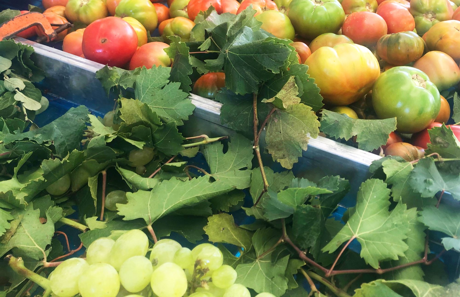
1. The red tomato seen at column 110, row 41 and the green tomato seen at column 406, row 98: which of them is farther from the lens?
The red tomato.
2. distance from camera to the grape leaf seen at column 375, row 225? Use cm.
32.0 centimetres.
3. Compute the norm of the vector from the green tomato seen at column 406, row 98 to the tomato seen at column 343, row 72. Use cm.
7.7 centimetres.
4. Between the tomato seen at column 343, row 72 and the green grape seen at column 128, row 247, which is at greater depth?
The tomato.
